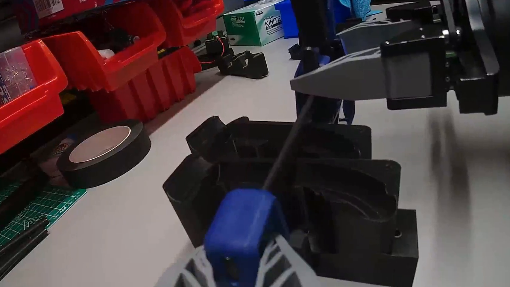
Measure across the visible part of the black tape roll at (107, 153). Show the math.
True span ≈ 10.2 cm
Edge pixels: (62, 174), (147, 135)
Apparent span = √((147 − 62)² + (174 − 135)²) = 94 px
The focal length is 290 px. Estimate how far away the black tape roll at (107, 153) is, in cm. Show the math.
Distance = focal length × true span / apparent span = 290 × 10.2 / 94 = 31.5 cm
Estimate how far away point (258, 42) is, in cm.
62.3
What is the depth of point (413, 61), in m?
0.139
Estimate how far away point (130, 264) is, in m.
0.201
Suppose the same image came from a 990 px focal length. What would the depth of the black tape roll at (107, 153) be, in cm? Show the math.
Distance = focal length × true span / apparent span = 990 × 10.2 / 94 = 107.4 cm
